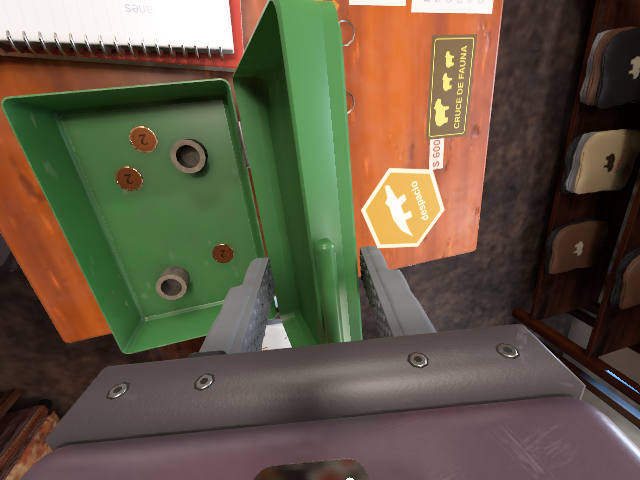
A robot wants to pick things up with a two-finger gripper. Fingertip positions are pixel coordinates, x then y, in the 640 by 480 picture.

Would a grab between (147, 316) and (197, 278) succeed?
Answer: No

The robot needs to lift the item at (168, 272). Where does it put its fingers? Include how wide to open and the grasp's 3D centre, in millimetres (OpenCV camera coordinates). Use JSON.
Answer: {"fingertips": [[149, 271], [197, 287]], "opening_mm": 54, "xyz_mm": [-170, 47, 334]}

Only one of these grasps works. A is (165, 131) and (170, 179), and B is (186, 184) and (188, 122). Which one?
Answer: B

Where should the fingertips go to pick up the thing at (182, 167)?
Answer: [[175, 129], [206, 178]]

